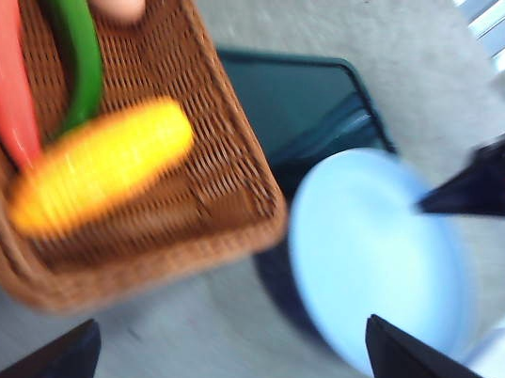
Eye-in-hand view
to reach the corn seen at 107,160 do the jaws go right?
No
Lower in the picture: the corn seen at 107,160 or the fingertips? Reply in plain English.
In the picture, the fingertips appear lower than the corn seen at 107,160.
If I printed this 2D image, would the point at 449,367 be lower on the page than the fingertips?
Yes.
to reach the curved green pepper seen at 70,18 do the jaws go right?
No
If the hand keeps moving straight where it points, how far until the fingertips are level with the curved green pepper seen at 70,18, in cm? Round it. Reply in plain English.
Along the gripper's pointing direction, the curved green pepper seen at 70,18 lies ahead of the fingertips by 24cm.
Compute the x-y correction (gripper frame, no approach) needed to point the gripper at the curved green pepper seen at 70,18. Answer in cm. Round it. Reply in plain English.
The in-plane displacement from the gripper axis to the curved green pepper seen at 70,18 amounts to 12cm to the left and 10cm up.
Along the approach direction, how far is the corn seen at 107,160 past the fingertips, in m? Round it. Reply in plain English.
Only counting the approach direction, the corn seen at 107,160 is forward of the fingertip plane by 0.16m.
